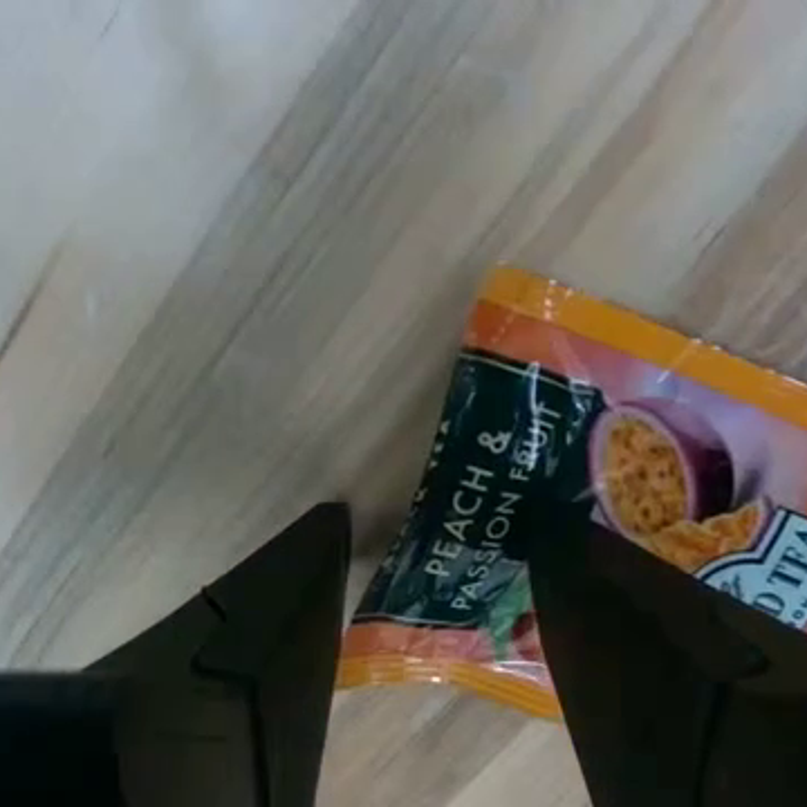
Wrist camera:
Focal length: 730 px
how far is the orange tea sachet seen at x=662, y=485 off the gripper centerline, left or right? Use inches. Round it.
1 in right
Tell me the distance from the viewpoint to the orange tea sachet seen at x=662, y=485. Use inches. Round it.
4 in
